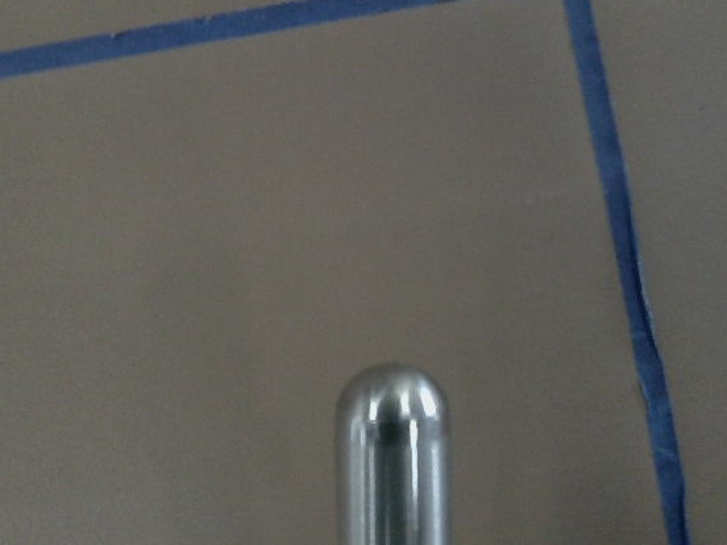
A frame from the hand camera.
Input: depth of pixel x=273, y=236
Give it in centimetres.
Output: Roughly 21.1 centimetres from the viewpoint.
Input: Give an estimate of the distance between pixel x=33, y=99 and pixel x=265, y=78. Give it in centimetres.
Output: About 8.0 centimetres apart.
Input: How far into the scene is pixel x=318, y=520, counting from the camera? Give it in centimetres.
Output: Depth: 21.0 centimetres.
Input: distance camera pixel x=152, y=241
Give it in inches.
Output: It's 8.3 inches away.
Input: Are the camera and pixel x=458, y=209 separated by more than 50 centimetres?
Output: nope
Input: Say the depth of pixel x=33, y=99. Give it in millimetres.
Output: Around 210 millimetres.
